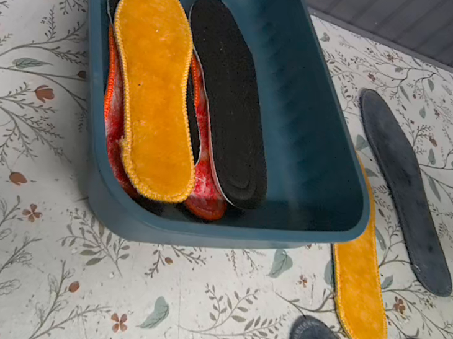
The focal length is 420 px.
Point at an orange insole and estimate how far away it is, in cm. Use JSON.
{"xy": [152, 31], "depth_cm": 37.9}
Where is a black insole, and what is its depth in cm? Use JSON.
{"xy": [222, 52], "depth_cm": 43.0}
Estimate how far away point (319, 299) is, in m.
0.375
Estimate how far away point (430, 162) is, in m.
0.583
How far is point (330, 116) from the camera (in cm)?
40.5
